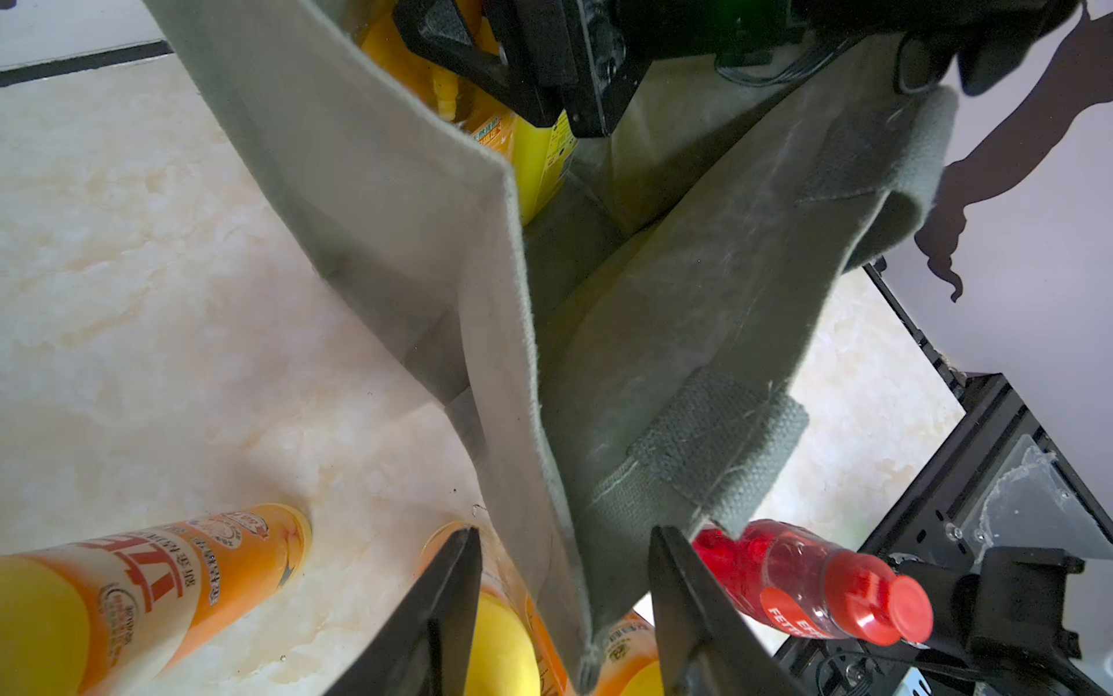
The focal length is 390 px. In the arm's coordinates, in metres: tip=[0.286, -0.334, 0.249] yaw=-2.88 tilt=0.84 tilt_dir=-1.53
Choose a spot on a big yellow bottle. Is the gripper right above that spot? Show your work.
Big yellow bottle: pixel (110, 605)
Spot straight below the gripper: (491, 506)
Error right in the image ≈ -0.124 m
Error up in the image ≈ -0.016 m
Image right, in the arm's axes = (cos(yaw), sin(yaw)) = (cos(-2.88), sin(-2.88)) = (-0.966, -0.259)
Image up, in the arm's axes = (-sin(yaw), cos(yaw)) = (0.259, -0.966)
Move = error right · image right + error up · image up = -0.124 · (-0.966, -0.259) + (-0.016) · (0.259, -0.966) = (0.116, 0.048) m
Target = tip + move = (0.286, -0.334) + (0.116, 0.048) = (0.402, -0.286) m
Length of the move = √(0.116² + 0.048²) = 0.126 m
Lined up (within 0.02 m)? 0.126 ≥ 0.02, so no
